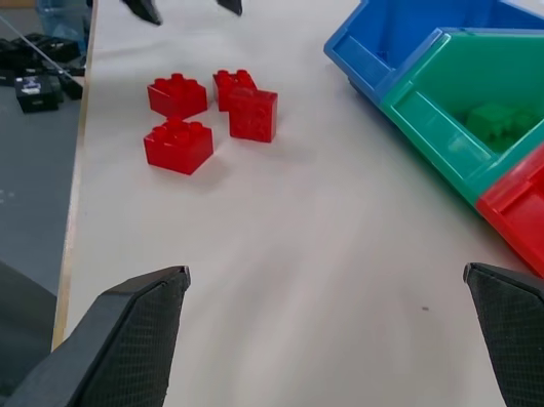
width of the red block seen at [178, 146] in scene - 42mm
